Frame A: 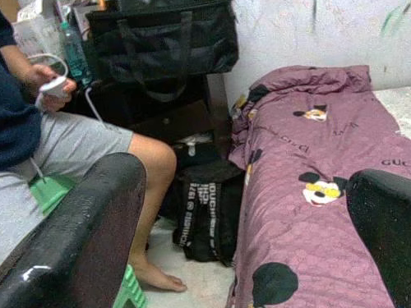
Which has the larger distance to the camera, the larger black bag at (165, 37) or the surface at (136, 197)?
Farther: the larger black bag at (165, 37)
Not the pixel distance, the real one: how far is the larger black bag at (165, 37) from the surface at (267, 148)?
41.5 centimetres or so.
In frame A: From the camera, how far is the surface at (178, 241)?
It's roughly 113.7 centimetres from the lens.
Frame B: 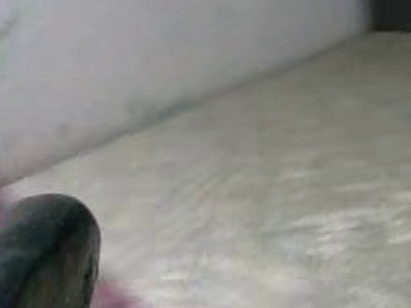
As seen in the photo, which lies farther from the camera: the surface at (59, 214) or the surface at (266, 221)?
The farther one is the surface at (266, 221).
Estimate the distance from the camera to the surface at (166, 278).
Maybe 87.0 centimetres.
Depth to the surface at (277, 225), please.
Depth: 93.5 centimetres.
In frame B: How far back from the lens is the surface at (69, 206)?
I'd say 9.6 centimetres.
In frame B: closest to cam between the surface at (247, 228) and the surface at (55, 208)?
The surface at (55, 208) sits closer.
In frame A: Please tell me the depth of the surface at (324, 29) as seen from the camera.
119.7 centimetres.
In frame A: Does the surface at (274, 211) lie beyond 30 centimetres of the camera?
yes
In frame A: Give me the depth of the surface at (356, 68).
Roughly 116.5 centimetres.
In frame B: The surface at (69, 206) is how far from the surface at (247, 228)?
That's roughly 86.0 centimetres.
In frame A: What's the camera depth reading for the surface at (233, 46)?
Its depth is about 101.2 centimetres.
